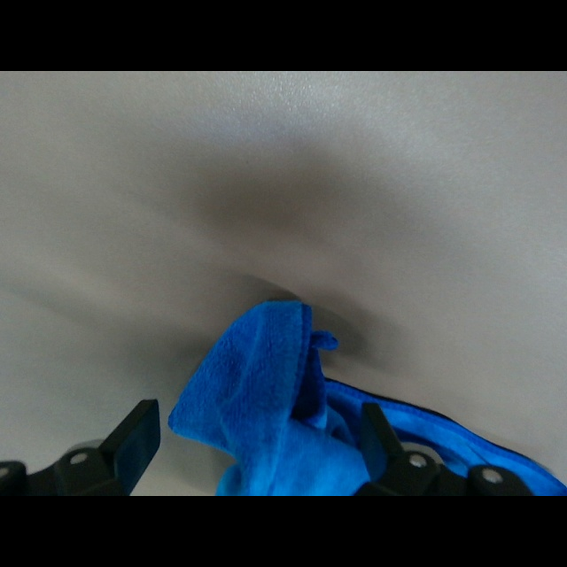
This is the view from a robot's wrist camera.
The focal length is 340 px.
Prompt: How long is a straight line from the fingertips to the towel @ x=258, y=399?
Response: About 13 millimetres

